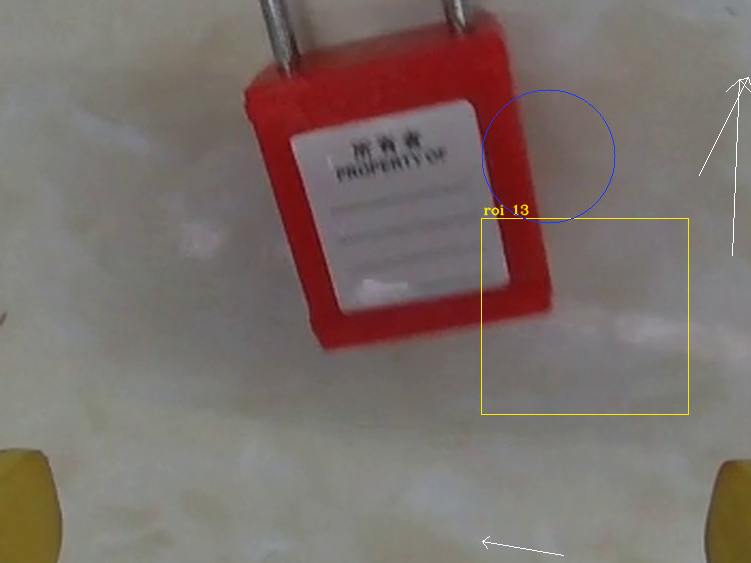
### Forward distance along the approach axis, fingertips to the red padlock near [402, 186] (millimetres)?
42

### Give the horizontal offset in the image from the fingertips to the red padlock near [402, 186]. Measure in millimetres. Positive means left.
-3

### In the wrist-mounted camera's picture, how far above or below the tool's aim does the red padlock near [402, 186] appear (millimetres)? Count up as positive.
18

